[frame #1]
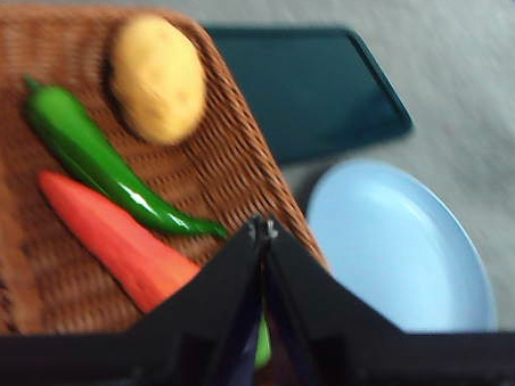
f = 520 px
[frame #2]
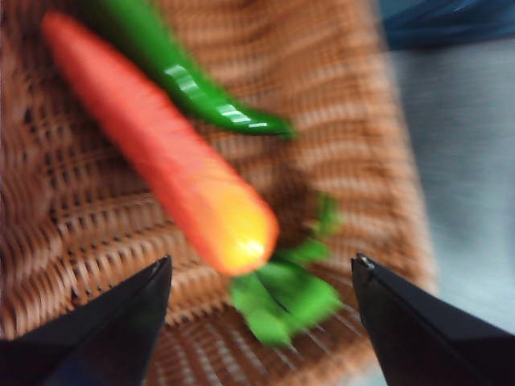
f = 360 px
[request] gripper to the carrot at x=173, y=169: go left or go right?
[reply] Left
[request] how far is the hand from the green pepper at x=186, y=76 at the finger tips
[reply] 100 millimeters
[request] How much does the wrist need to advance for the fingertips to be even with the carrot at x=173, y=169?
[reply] 39 millimeters
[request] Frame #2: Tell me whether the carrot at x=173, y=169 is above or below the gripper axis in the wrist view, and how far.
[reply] 25 millimeters up
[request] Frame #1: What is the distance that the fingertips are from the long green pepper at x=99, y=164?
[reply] 224 millimeters
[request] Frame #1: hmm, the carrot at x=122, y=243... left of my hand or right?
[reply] Left
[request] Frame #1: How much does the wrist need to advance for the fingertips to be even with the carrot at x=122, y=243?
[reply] 146 millimeters
